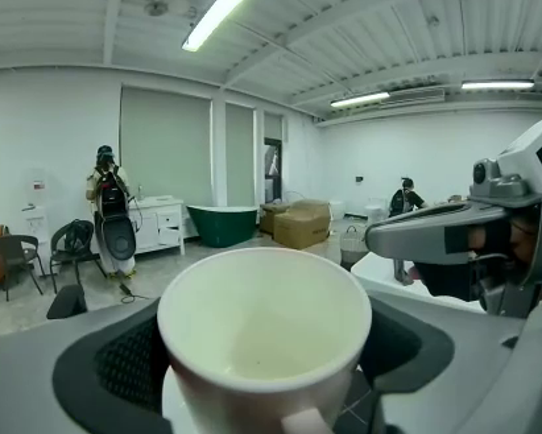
Q1. In this image, which is closer: the spot at pixel [261, 206] or the spot at pixel [255, 19]?
A1. spot at pixel [255, 19]

Q2. Give the 3D distance separating the spot at pixel [285, 40] and the spot at pixel [261, 206]. In feet, please.
A2. 8.6

Q3. The spot at pixel [296, 111] is how far from the camera, in feet?
A3. 14.5

Q4. the depth at the spot at pixel [216, 118], in feet?
A4. 10.2

